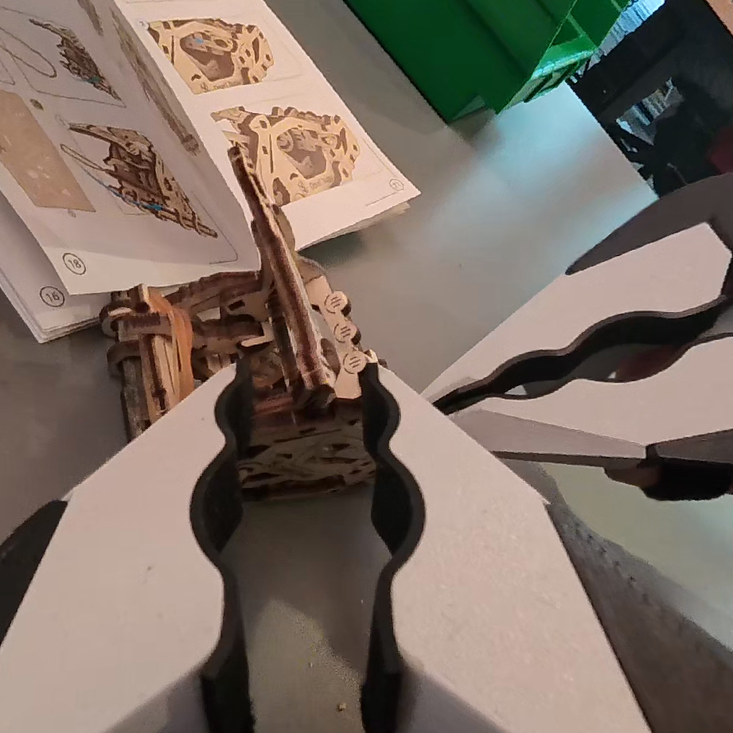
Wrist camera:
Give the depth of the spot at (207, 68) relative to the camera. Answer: 0.257 meters
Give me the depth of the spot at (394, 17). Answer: 0.402 meters
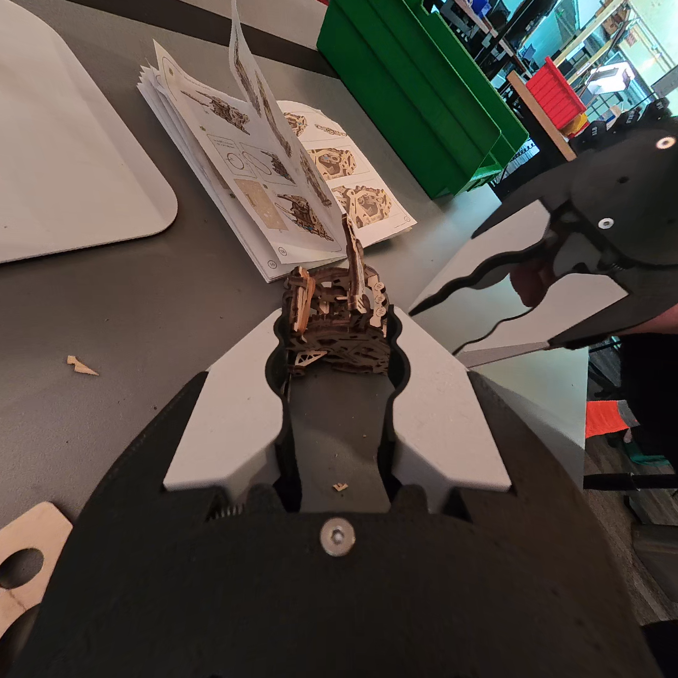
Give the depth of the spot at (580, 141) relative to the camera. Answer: 1.312 meters
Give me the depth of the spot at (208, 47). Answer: 0.257 meters
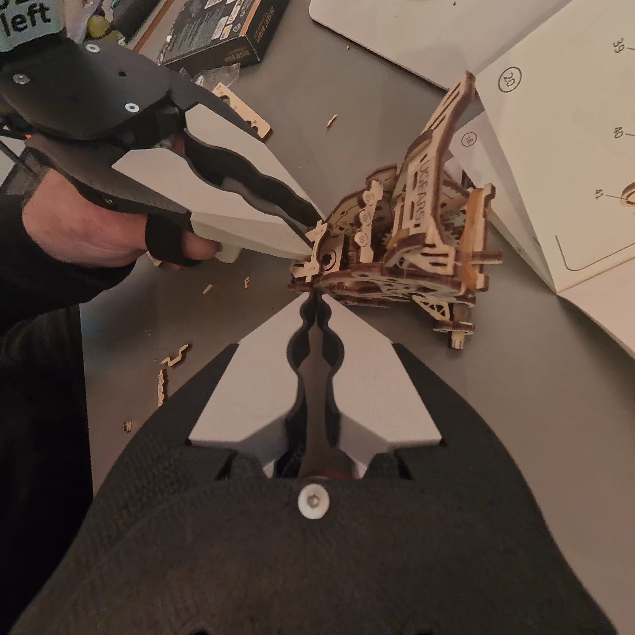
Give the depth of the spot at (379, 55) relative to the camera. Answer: 0.193 meters
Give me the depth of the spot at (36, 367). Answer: 0.287 meters
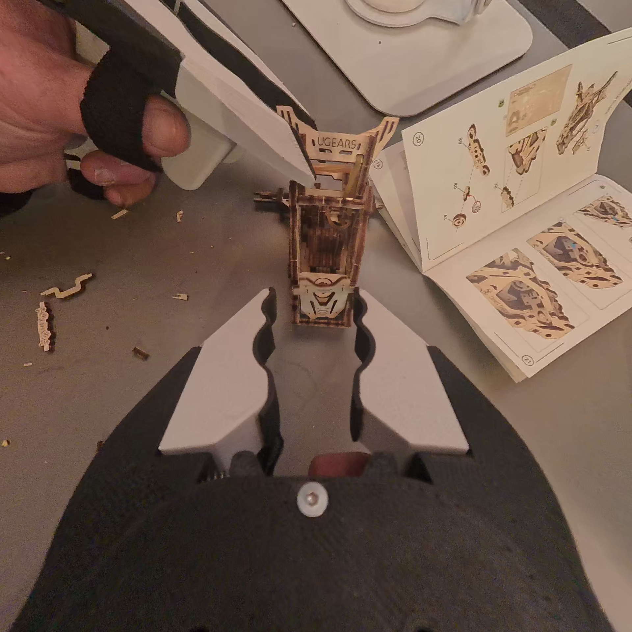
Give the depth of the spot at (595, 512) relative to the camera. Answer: 0.157 meters
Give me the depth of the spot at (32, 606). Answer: 0.040 meters
